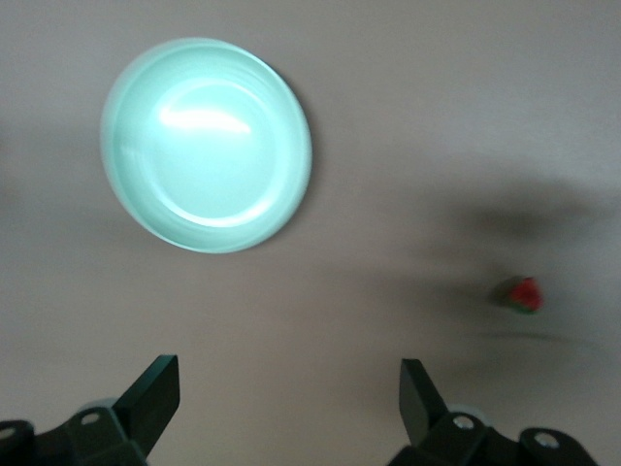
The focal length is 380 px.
Query: State the lateral offset of the strawberry at [524, 294] with respect to the gripper tips.
[1] 23.0 cm left
[2] 23.0 cm right
Result: [2] 23.0 cm right
Query: For this image, determine the depth of the strawberry at [524, 294].
[1] 101.2 cm
[2] 62.8 cm
[3] 38.9 cm
[4] 163.1 cm
Result: [3] 38.9 cm
